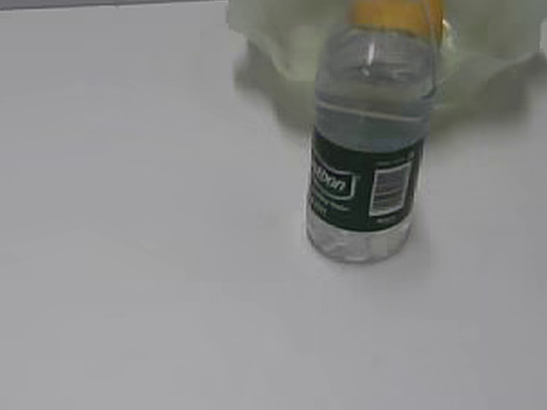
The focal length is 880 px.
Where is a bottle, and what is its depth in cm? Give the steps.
Pixel: (366, 142)
Opposite edges: (316, 95), (432, 104)
Apparent size = sqrt((432 - 316)^2 + (104 - 95)^2) = 116 px
Actual size ≈ 5.6 cm
Depth = focal length * actual size / apparent size = 880 * 5.6 / 116 = 42.5 cm
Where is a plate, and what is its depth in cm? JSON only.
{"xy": [506, 11], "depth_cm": 60.7}
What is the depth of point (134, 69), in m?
0.628
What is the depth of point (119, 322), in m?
0.466
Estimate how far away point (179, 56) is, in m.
0.637
